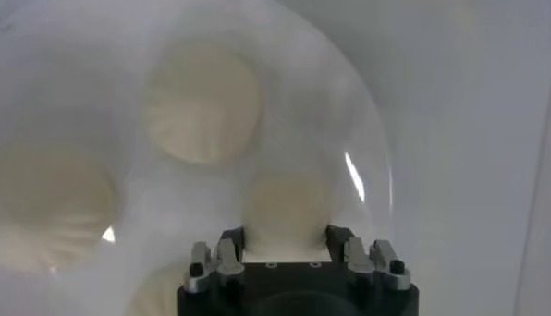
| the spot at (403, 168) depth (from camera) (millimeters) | 273 |
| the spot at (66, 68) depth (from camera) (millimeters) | 189 |
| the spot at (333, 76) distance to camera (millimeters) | 223 |
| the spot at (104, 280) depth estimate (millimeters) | 209 |
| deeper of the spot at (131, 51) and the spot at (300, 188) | spot at (300, 188) |
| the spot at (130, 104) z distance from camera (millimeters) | 205 |
